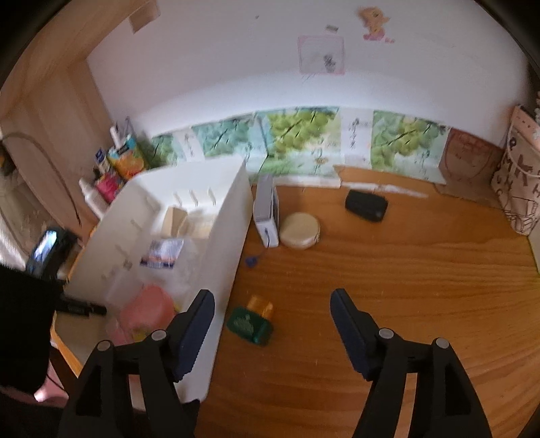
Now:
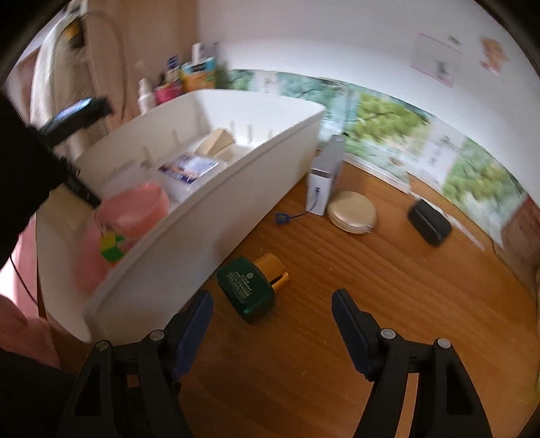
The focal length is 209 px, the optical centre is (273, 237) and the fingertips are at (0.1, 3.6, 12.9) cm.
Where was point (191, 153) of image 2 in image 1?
[158, 237]
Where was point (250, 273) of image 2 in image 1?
[247, 315]
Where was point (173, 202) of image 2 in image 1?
[169, 288]
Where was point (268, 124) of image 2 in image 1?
[205, 185]
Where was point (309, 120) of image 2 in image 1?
[239, 174]
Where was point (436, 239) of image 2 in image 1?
[376, 217]
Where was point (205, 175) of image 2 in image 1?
[180, 256]
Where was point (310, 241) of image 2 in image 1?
[278, 269]
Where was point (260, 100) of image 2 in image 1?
[190, 169]
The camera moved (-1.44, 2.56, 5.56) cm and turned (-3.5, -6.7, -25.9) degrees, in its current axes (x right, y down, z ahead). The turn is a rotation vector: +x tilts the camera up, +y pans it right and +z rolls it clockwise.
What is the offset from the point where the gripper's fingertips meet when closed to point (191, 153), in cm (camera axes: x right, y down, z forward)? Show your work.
Match in image 1: (158, 237)
Lens distortion: too large to triangulate
Depth by eye ≈ 23.4 cm
Right of the camera ≈ -10.3 cm
Down from the camera ≈ -10.6 cm
From the fingertips = (right, down, depth) - fingertips = (-10.3, -10.6, 23.4) - (0.1, 3.6, 12.9) = (-10.4, -14.2, 10.5) cm
Would the fingertips close on that exact spot? no
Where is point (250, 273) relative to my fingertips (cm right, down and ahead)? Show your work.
Match in image 1: (247, 315)
Lens distortion: too large to triangulate
Depth by eye ≈ 13.4 cm
Right of the camera = (x - centre x) × depth / focal length = (250 - 273) × 13.4 / 209 = -1.5 cm
Down from the camera = (y - centre y) × depth / focal length = (273 - 237) × 13.4 / 209 = 2.3 cm
From the fingertips = (right, down, depth) - fingertips = (-1.5, 2.3, 13.4) - (0.1, 3.6, 12.9) = (-1.6, -1.3, 0.5) cm
Would the fingertips close on that exact spot? maybe
